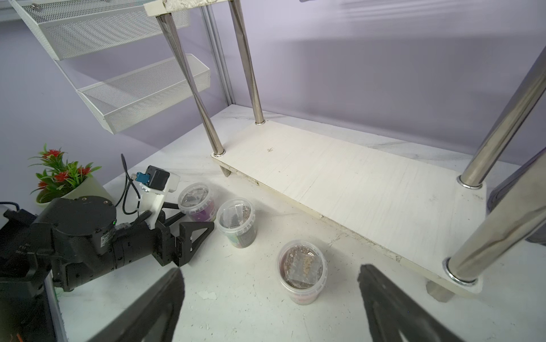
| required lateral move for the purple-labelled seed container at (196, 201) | left |
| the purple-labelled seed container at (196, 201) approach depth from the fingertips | 0.256 metres |
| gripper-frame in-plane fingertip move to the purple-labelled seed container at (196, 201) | left 0.152 metres, then down 0.144 metres |
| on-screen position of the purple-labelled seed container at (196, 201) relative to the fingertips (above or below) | above |
